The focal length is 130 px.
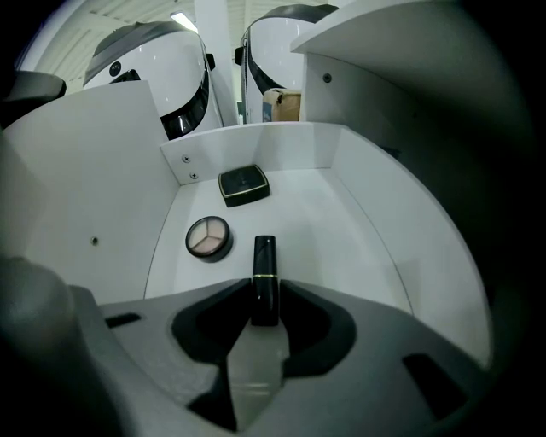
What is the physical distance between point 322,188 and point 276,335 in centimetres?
19.0

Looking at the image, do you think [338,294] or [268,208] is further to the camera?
[268,208]

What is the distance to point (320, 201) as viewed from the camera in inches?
6.64

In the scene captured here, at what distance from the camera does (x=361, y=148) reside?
135mm

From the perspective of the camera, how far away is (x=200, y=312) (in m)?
0.05

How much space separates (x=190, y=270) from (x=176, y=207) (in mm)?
109

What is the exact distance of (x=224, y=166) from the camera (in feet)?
0.64

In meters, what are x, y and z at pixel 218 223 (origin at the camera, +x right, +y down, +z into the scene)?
(-0.053, 0.006, 0.136)

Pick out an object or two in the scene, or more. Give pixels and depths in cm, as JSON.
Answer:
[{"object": "black lipstick", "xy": [264, 261], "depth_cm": 12.1}, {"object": "black square compact", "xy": [242, 184], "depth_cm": 16.7}, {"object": "drawer floor", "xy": [341, 226], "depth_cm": 14.4}, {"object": "round eyeshadow compact", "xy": [210, 237], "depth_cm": 12.5}]

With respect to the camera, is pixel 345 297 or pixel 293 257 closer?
pixel 345 297

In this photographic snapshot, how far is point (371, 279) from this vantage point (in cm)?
10.4

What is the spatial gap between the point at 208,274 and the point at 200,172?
0.532 ft

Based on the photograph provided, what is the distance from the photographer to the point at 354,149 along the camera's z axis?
0.15 m

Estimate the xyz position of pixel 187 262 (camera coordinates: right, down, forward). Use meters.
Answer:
(-0.088, 0.049, 0.125)

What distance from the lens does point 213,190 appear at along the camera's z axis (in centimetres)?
19.1

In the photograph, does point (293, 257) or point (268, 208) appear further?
point (268, 208)

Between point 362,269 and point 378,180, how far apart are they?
10.3 cm

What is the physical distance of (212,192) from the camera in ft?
0.62
